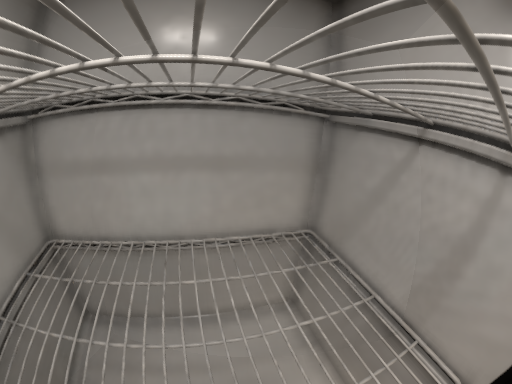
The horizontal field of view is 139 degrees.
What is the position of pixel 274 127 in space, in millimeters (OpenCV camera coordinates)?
(28, -99, 312)

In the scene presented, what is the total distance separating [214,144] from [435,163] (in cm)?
28.3

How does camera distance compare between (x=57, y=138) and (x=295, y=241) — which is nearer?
(x=57, y=138)

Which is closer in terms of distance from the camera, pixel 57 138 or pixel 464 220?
pixel 464 220

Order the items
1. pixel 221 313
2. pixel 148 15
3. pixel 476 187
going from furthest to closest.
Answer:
pixel 221 313
pixel 148 15
pixel 476 187

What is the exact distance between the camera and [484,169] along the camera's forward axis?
0.350 ft

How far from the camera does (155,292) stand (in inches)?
13.90

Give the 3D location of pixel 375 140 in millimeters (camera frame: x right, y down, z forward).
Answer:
(158, -68, 242)

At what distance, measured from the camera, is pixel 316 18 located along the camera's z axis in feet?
0.853

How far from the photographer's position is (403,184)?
0.670ft

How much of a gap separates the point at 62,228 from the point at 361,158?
0.500 m

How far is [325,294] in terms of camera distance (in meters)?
0.349

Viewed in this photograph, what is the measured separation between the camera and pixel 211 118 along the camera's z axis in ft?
0.917

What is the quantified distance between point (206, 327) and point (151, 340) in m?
0.127

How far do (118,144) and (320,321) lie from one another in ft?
1.557

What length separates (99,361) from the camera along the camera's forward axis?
0.234 meters

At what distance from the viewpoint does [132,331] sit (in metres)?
0.332

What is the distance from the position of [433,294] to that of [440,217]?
8.6 centimetres

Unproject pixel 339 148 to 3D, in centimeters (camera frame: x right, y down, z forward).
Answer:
(13.4, -7.0, 31.6)

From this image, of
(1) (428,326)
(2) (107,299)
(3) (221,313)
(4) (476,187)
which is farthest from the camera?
(3) (221,313)

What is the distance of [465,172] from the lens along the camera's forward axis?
12.7 cm

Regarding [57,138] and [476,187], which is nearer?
[476,187]

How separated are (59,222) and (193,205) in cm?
25.4
